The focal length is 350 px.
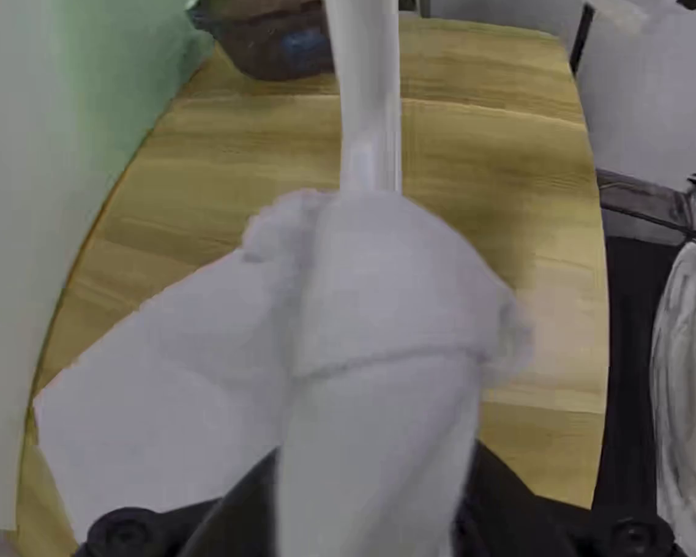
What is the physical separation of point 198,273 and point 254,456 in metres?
0.216

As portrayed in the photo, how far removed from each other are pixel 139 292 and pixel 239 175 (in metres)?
0.209

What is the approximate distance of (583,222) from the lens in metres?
0.335

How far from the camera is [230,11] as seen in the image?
20.67 inches

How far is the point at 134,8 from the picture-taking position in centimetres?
42.9

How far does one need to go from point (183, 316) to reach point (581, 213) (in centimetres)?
47.1

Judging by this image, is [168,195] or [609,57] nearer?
[168,195]

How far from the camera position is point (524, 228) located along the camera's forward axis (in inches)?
13.65

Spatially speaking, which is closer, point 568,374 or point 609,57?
point 568,374

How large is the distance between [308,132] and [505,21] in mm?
728

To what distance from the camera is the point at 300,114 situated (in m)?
0.487

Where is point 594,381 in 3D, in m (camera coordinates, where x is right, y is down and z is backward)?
(0.230, 0.103, -0.268)

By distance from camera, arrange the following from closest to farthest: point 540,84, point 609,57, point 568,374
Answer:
point 568,374 < point 540,84 < point 609,57

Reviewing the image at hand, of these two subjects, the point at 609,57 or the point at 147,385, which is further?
the point at 609,57

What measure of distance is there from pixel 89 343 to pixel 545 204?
616 mm

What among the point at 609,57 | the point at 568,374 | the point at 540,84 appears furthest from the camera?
the point at 609,57

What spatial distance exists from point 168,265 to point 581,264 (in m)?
0.493

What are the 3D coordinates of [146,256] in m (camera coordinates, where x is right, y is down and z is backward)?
(-0.279, -0.025, -0.433)

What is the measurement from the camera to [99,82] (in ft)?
1.401

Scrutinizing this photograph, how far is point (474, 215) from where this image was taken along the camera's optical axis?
14.37 inches

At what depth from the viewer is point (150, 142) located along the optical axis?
54.2 cm

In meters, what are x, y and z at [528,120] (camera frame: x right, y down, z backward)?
(0.252, -0.221, -0.409)

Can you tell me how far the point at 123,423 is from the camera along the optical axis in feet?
1.006
